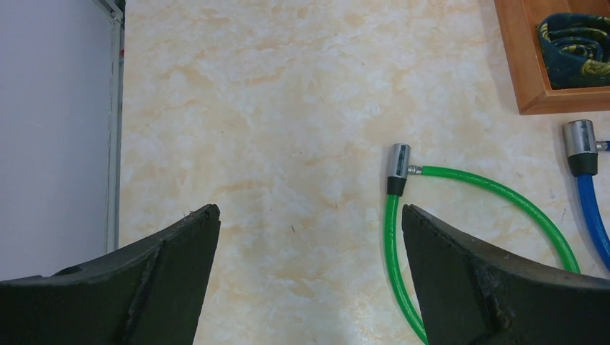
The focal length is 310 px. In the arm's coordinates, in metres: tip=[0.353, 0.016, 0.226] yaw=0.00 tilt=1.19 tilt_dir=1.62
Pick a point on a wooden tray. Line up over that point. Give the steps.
Wooden tray: at (581, 102)
Where the gripper would land: (331, 248)
Gap right in the picture: about 0.280 m
Gap up in the picture: about 0.151 m
Picture right, in the arm's axes = (cos(yaw), sin(yaw)) = (cos(0.00), sin(0.00)) = (1.000, 0.000)
Picture up, in the arm's axes = (-sin(yaw), cos(yaw)) = (0.000, 1.000)
Move = gap right * picture right + gap up * picture up = 0.280 * (1.000, 0.000) + 0.151 * (0.000, 1.000) = (0.280, 0.151) m
New position = tip + move = (0.353, 0.016) + (0.280, 0.151) = (0.633, 0.167) m
Length of the move = sqrt(0.280^2 + 0.151^2) = 0.318 m
Lined up before the move (within 0.02 m)? 0.318 >= 0.02, so no
